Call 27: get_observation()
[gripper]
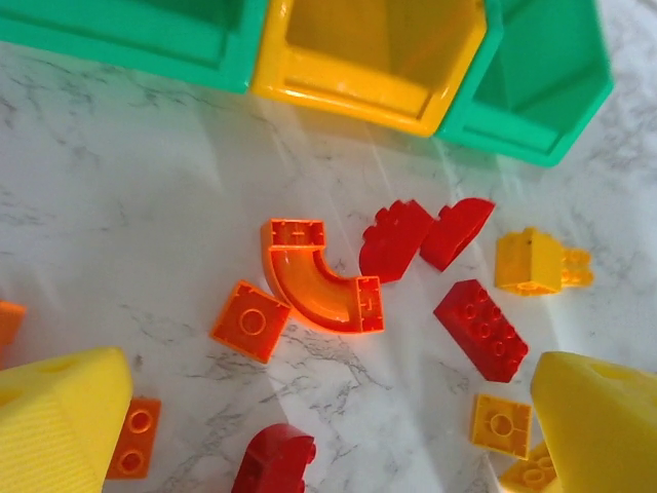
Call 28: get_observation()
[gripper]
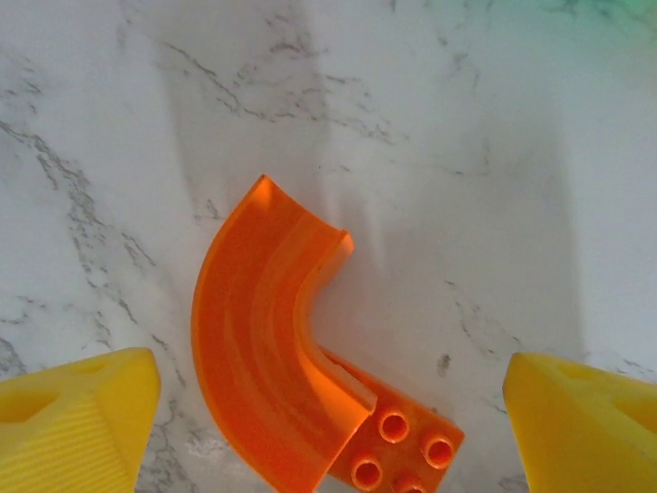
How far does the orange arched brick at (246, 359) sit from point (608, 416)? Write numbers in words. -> eight centimetres
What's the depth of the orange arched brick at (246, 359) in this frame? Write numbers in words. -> eleven centimetres
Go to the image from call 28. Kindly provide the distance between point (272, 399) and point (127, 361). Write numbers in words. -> four centimetres
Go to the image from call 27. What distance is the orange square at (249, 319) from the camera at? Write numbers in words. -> twenty centimetres
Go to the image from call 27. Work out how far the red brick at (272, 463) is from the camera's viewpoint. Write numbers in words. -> seventeen centimetres
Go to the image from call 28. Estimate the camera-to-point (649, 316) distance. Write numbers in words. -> fourteen centimetres
